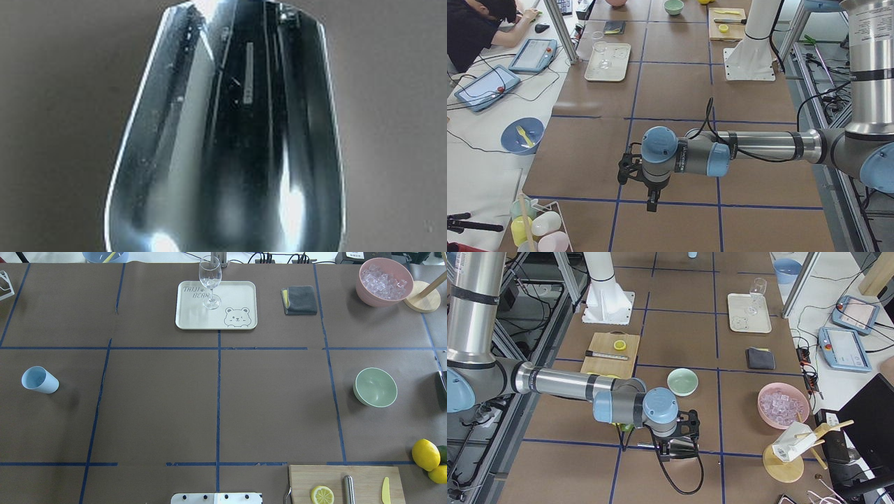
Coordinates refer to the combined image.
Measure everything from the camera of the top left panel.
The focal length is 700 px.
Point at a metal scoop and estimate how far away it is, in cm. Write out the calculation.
Position in the image: (225, 190)
Endpoints: (107, 229), (343, 229)
Size in pixels = 343 - 107 = 236 px
True size ≈ 9.7 cm
Depth = focal length × true size / size in pixels = 700 × 9.7 / 236 = 28.8 cm
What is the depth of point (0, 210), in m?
0.333
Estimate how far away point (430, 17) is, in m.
0.314
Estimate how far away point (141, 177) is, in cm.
29.5
